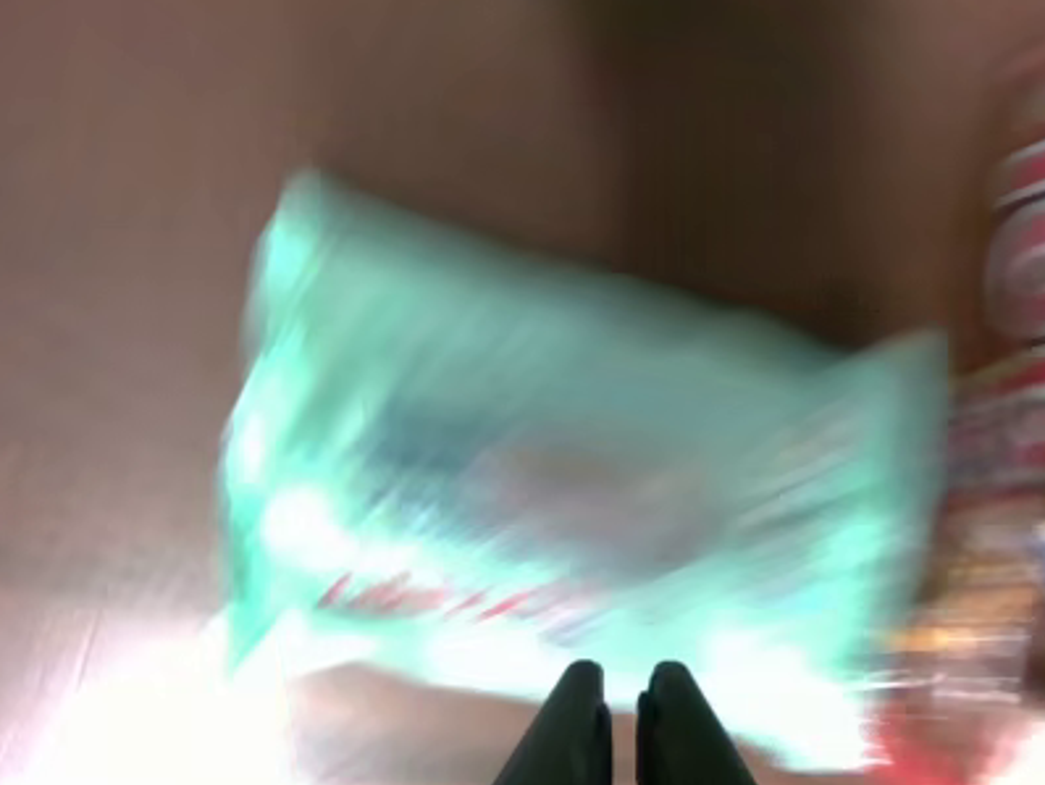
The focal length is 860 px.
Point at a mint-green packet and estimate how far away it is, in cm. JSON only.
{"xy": [563, 471], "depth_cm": 16.1}
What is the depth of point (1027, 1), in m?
0.190
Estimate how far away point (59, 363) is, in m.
0.148
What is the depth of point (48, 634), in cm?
15.1
